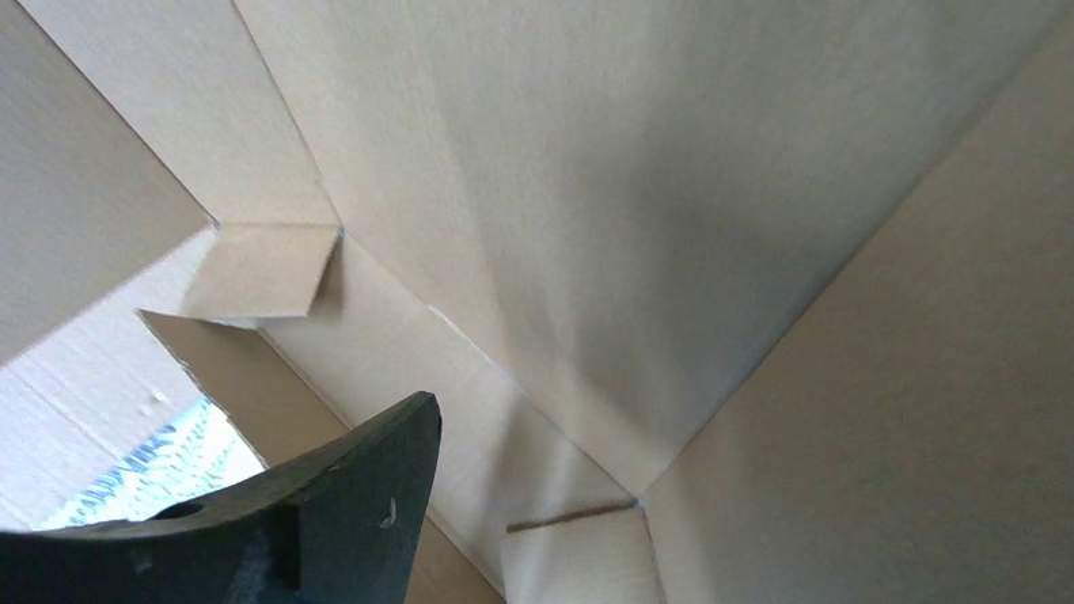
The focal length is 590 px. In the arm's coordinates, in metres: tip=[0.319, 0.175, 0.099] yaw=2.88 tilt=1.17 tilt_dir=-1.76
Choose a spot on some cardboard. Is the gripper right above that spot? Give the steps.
Cardboard: pixel (261, 270)
Going straight down, the gripper lands at: (604, 429)
Error right in the picture ≈ -0.152 m
Error up in the picture ≈ 0.073 m
Picture right, in the arm's axes = (cos(yaw), sin(yaw)) = (cos(2.88), sin(2.88)) = (-0.966, 0.259)
Picture up, in the arm's axes = (-sin(yaw), cos(yaw)) = (-0.259, -0.966)
Move = error right · picture right + error up · picture up = -0.152 · (-0.966, 0.259) + 0.073 · (-0.259, -0.966) = (0.128, -0.110) m
Target = tip + move = (0.319, 0.175) + (0.128, -0.110) = (0.447, 0.065) m
Length of the move = √(0.128² + (-0.110)²) = 0.169 m
Lined up (within 0.02 m)? 0.169 ≥ 0.02, so no
